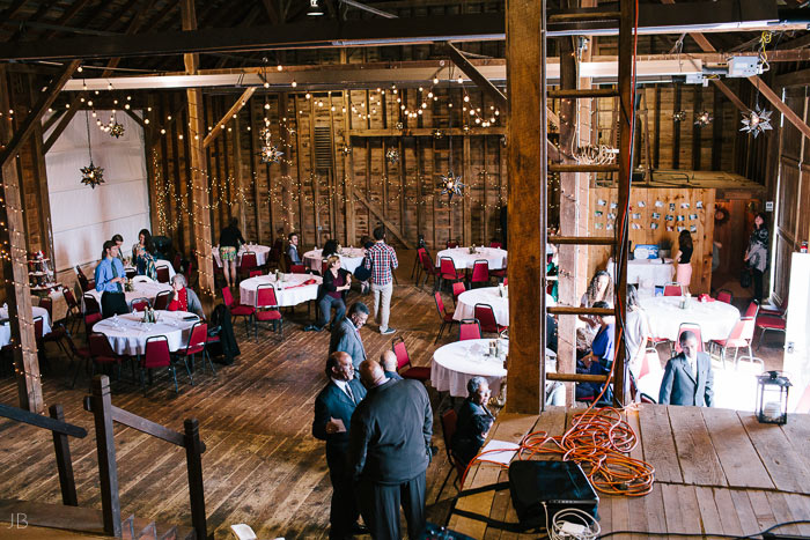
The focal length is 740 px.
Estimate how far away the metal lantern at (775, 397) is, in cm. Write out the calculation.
Endpoints: (775, 370), (772, 424)
True size ≈ 26.9 cm
Apparent size = √((775 - 772)² + (424 - 370)²) = 54 px
Distance from the camera = focal length · true size / apparent size = 740 · 26.9 / 54 = 368.6 cm
